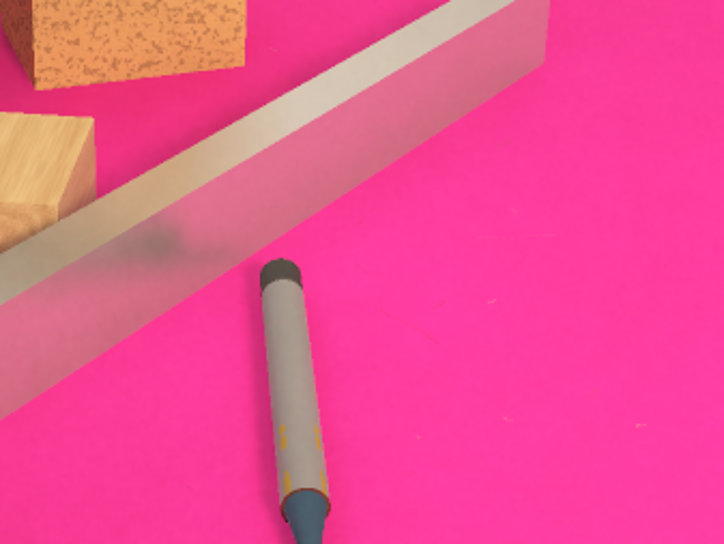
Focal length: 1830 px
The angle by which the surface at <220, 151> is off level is 0°.
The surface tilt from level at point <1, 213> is 89°.
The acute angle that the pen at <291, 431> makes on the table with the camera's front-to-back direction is 7°.
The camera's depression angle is 31°.
